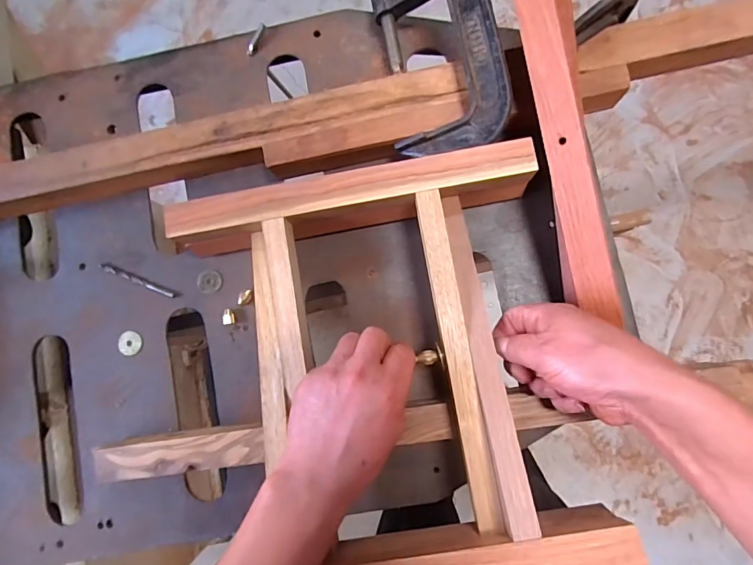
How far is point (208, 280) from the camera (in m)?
0.449
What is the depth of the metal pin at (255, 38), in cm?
46.9
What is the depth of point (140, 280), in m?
0.450
